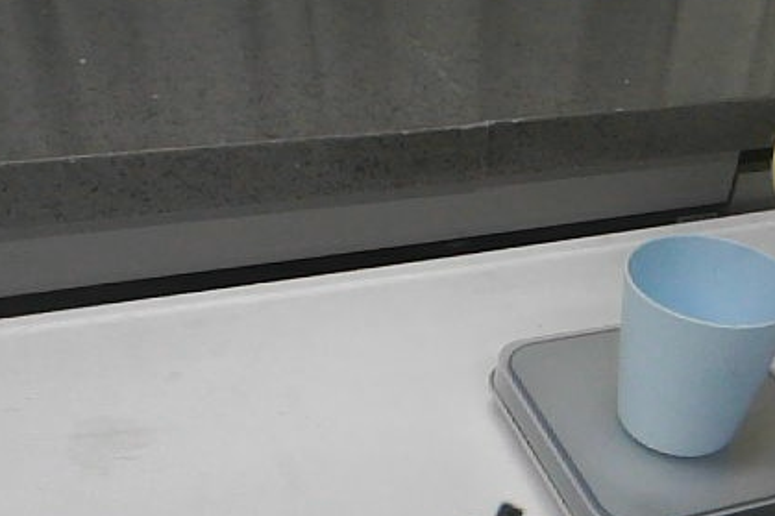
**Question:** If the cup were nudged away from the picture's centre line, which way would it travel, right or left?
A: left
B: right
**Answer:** B

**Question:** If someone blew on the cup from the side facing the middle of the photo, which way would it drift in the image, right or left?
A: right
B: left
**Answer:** A

